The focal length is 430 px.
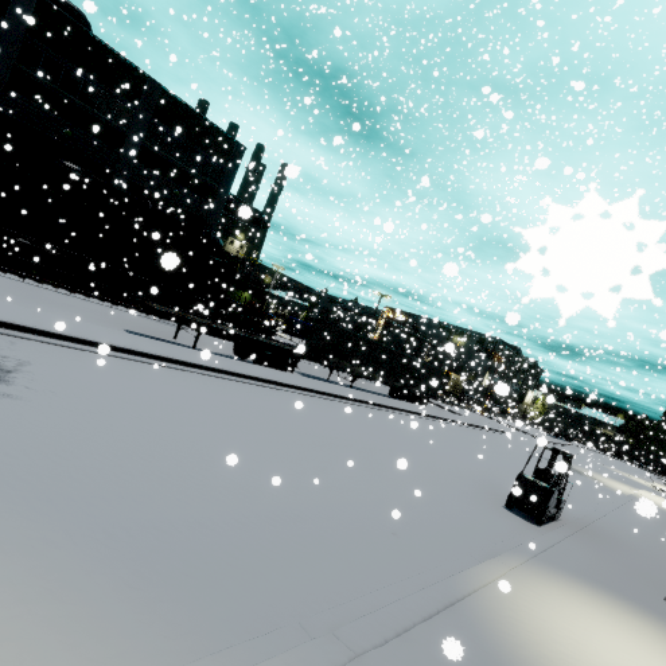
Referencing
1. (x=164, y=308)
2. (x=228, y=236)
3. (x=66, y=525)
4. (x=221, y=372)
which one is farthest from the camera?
(x=228, y=236)

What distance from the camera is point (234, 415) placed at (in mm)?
11782

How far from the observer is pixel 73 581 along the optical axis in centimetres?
385

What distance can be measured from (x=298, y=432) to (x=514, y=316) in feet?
28.7

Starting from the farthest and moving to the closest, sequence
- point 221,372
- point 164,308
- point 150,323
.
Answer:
point 150,323 > point 164,308 > point 221,372

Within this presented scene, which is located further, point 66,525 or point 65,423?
point 65,423

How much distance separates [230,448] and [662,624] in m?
8.73

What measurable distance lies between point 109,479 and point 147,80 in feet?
105

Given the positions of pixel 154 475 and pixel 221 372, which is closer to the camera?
pixel 154 475

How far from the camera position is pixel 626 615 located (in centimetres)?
794

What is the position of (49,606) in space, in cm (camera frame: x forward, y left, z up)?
(350, 242, -233)

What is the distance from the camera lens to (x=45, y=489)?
5.05 metres

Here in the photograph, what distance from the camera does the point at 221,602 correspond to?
4413 millimetres

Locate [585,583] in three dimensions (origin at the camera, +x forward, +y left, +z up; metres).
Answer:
(8.80, -4.98, -4.97)

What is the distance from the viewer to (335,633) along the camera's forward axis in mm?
4241

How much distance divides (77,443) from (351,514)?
497 cm

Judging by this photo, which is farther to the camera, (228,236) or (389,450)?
(228,236)

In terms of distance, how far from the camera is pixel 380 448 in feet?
48.8

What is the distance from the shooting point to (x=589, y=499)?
73.2ft

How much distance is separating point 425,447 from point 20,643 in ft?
55.9

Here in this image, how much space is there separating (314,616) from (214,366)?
12482 mm

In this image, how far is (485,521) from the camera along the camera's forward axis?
11.2m

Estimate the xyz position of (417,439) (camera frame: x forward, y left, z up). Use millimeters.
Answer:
(19990, -3839, -4899)
